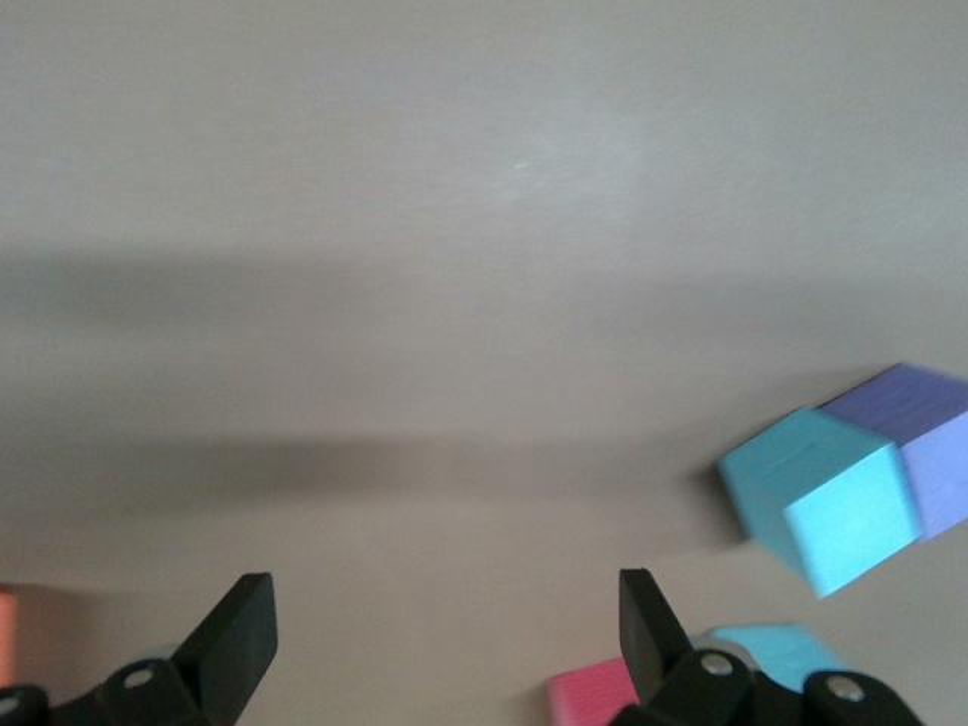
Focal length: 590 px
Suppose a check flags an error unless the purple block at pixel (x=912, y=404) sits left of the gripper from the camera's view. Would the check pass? no
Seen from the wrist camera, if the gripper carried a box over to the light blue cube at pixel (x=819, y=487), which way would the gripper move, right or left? right
